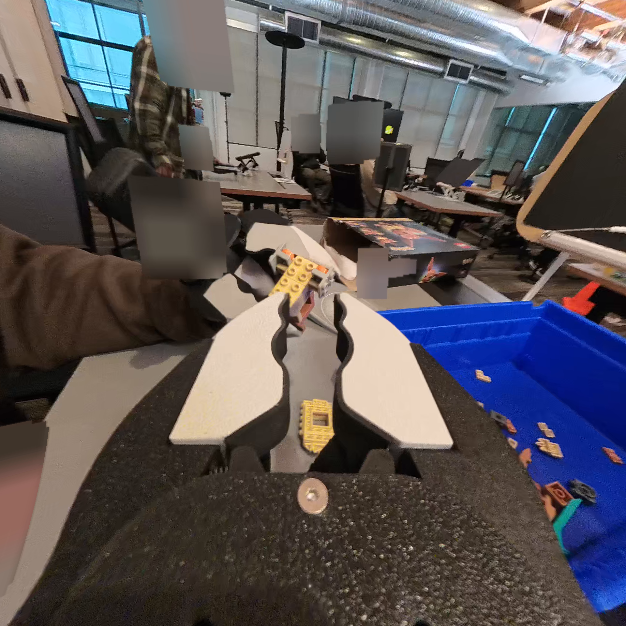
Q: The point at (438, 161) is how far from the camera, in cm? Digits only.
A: 410.3
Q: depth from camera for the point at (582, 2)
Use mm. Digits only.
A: 3359
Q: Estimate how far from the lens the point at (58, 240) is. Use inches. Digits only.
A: 27.4
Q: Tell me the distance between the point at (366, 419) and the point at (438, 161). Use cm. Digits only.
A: 508.2
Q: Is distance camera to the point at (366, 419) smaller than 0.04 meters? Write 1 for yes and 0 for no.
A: 0
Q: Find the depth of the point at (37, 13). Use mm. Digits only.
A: 2622
